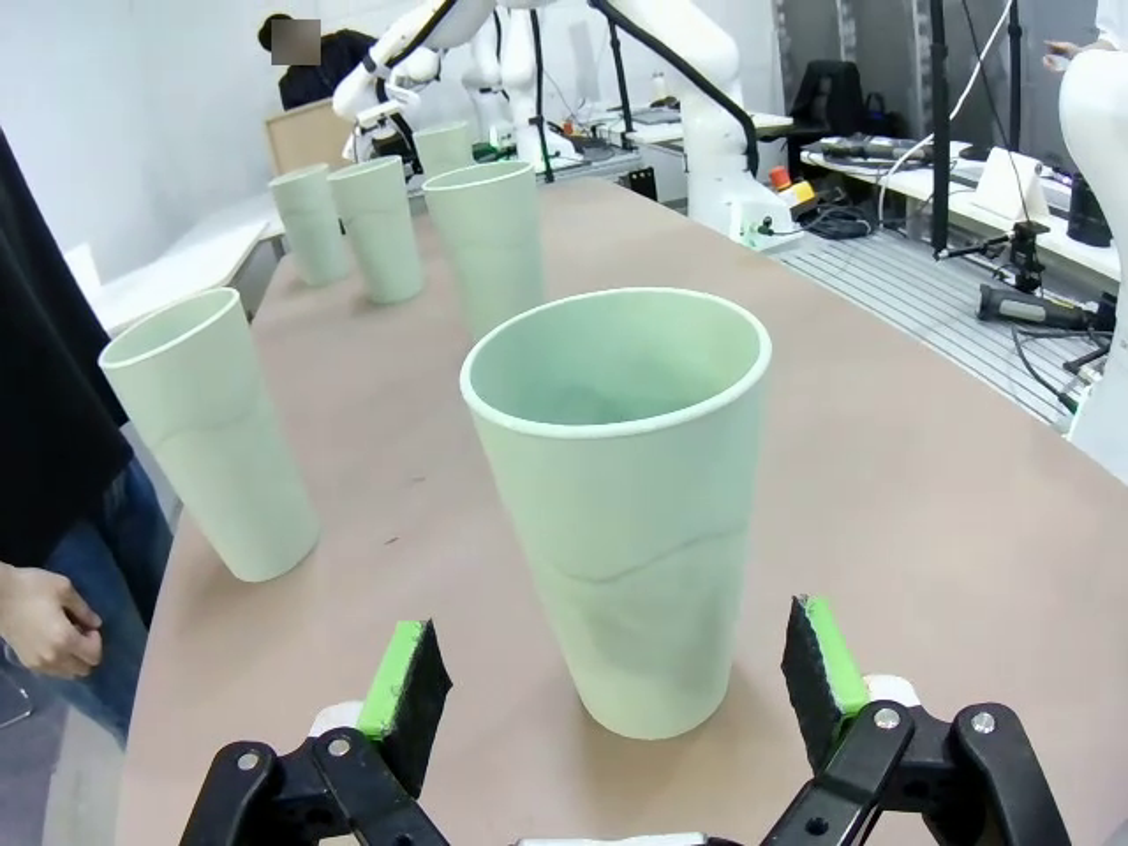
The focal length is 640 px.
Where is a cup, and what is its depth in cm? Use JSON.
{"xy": [617, 400], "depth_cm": 22.8}
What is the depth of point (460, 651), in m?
0.30
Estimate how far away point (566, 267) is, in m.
0.72
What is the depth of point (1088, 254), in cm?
68.1
